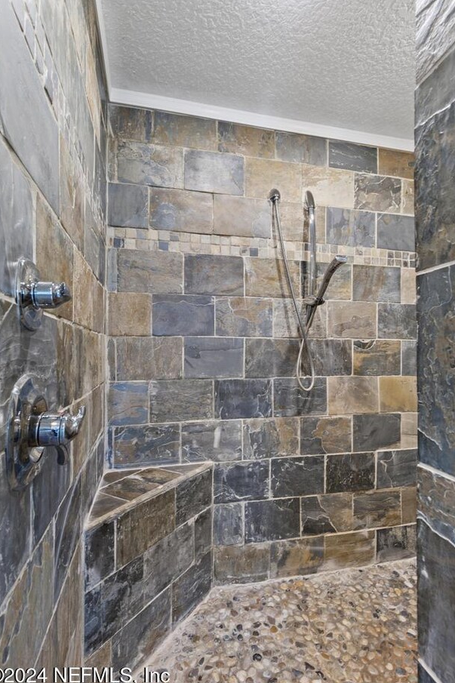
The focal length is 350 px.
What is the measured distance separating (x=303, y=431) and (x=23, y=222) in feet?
5.58

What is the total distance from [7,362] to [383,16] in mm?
1792

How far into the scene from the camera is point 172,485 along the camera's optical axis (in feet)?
4.92

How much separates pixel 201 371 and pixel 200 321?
0.26m

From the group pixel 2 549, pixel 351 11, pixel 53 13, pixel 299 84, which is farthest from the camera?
pixel 299 84

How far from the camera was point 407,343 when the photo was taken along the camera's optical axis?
82.3 inches

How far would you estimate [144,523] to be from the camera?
1339 mm

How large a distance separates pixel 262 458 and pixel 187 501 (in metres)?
0.48

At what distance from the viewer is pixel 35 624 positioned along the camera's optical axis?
0.65m

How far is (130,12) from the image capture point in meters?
1.33

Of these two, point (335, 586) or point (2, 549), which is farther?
point (335, 586)

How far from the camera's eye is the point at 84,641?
1107 mm

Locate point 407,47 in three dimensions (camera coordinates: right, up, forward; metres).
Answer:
(0.76, 1.24, 1.48)

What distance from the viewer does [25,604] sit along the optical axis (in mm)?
593

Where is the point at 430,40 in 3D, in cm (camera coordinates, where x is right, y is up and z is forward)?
(34, 51, 59)

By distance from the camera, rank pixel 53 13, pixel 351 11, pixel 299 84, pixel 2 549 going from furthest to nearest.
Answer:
pixel 299 84
pixel 351 11
pixel 53 13
pixel 2 549

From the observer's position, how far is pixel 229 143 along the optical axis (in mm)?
1851

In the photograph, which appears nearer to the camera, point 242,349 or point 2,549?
point 2,549

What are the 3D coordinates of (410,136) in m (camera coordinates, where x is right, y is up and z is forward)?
(1.07, 1.19, 2.03)

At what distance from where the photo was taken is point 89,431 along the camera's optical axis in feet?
4.15

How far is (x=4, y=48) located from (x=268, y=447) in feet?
5.86

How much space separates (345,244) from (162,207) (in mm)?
1056

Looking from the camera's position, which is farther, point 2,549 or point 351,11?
point 351,11
